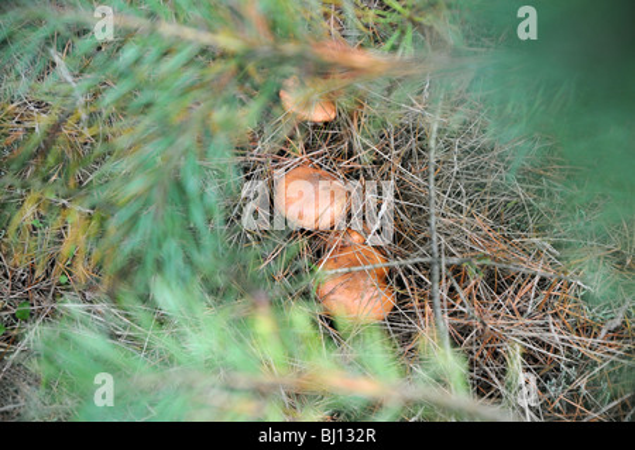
Q: Give me the depth of the cluster of mushrooms. Answer in inches.
A: 21.1
Q: Let me know the depth of the point at [419, 192]. Answer in inches.
A: 22.5
Q: The cluster of mushrooms @ [325, 213] to the point at [189, 363], how far? Answer in inches.
A: 6.8
Q: How far off is the point at [11, 387] from whoever took this picture? Answer in inches.
A: 21.2
Q: Is distance camera to the point at [189, 363] smaller than 40 inches?
A: yes
